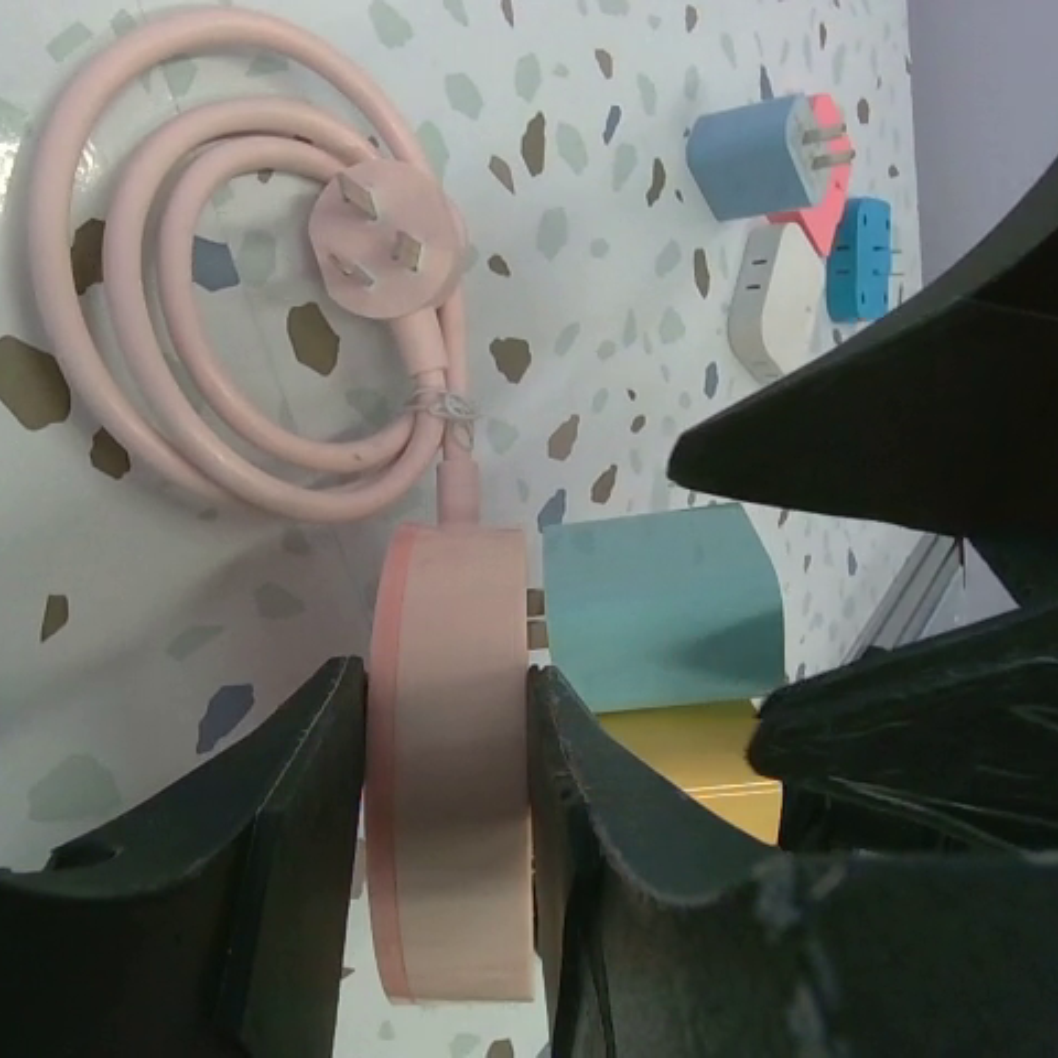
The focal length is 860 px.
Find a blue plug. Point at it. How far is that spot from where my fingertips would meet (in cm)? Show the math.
Where the fingertips would meet: at (444, 678), depth ≈ 14.8 cm
Blue plug: at (759, 159), depth ≈ 32.7 cm
Ahead = object depth - fingertip depth = 32.7 - 14.8 = 17.9 cm
Right of the fingertips ≈ 11.0 cm
Down from the fingertips ≈ -16.8 cm
Total distance = √(ahead² + right² + down²) = √(17.9² + 11.0² + (-16.8)²) = 26.9 cm
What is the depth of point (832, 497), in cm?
20.5
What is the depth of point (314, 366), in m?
0.220
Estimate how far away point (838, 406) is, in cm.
19.3
